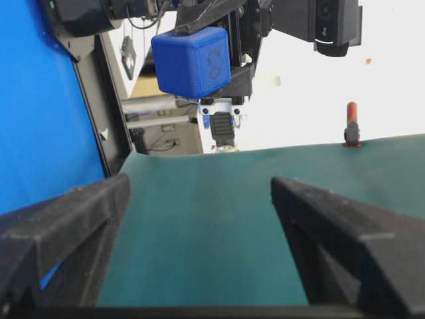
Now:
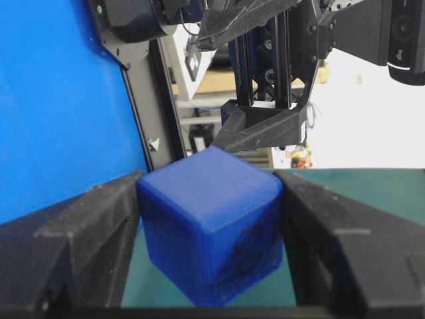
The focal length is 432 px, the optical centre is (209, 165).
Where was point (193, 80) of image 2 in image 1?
[130, 79]
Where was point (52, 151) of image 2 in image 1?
[18, 133]
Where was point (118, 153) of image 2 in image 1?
[74, 140]
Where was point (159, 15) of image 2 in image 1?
[107, 10]
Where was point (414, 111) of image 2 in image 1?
[328, 109]
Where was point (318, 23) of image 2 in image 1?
[260, 6]
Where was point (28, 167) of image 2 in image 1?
[0, 147]
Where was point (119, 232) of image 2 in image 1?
on the gripper
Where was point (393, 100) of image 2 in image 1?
[310, 98]
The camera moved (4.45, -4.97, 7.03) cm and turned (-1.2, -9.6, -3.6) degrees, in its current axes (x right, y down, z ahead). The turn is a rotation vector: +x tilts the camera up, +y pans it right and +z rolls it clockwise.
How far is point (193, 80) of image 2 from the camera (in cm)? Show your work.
In image 1: (130, 79)
Lens distortion: small
With the camera's turn undone = (130, 79) rotated by (1.2, 9.6, 3.6) degrees = (209, 68)
Disparity in x = 209 − 193 = 16 px
Pixels from centre = 209 − 209 = 0 px
Depth = (focal length × move right − pixels from centre × move ahead) / disparity = (432 × 4.45 − 0 × 7.03) / 16 = (1922.4 − 0) / 16 = 1922.4 / 16 = 120.2 cm
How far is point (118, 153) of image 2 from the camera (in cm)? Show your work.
In image 1: (74, 140)
Lens distortion: small
With the camera's turn undone = (74, 140) rotated by (1.2, 9.6, 3.6) degrees = (152, 126)
Disparity in x = 152 − 118 = 34 px
Pixels from centre = 152 − 209 = -57 px
Depth = (focal length × move right − pixels from centre × move ahead) / disparity = (432 × 4.45 − (-57) × 7.03) / 34 = (1922.4 − (-400.71)) / 34 = 2323.11 / 34 = 68.3 cm
